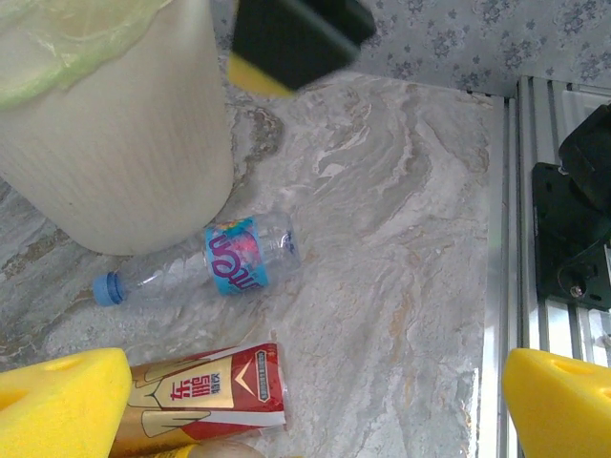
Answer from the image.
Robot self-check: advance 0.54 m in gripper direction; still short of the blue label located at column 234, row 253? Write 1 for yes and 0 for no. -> 0
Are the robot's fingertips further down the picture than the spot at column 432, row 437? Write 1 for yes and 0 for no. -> 0
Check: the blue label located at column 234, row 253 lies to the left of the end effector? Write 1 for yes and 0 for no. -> 1
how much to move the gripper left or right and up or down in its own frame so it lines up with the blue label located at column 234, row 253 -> left 0.073 m, then down 0.095 m
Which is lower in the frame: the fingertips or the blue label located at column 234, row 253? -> the fingertips
